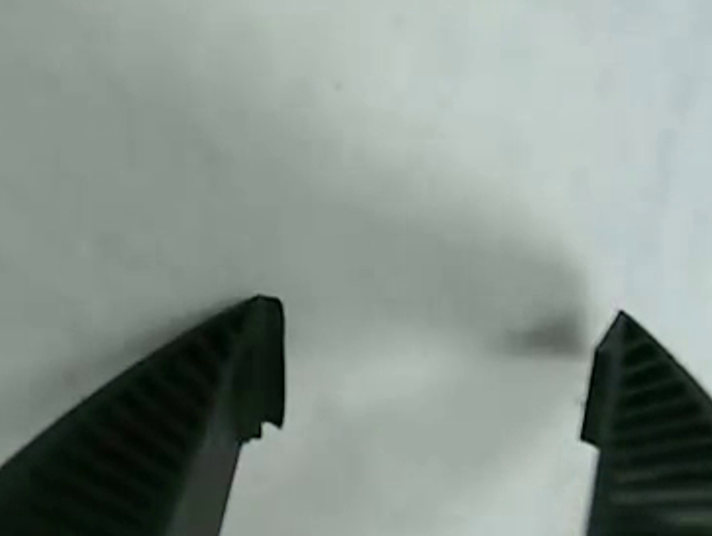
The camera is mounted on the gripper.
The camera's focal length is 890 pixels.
If you measured from the camera, would the spot at 693,495 or the spot at 420,338 be closer?
spot at 693,495
If you measured from the camera, would the spot at 652,24 or the spot at 583,511 be closer?
spot at 652,24
What depth does the camera see the spot at 42,126 at in inches?
4.4
Q: distance between the spot at 583,511 and the spot at 652,24 in inches?
2.8
Can you tell how far the spot at 385,158 is from the camera in inches?
4.7
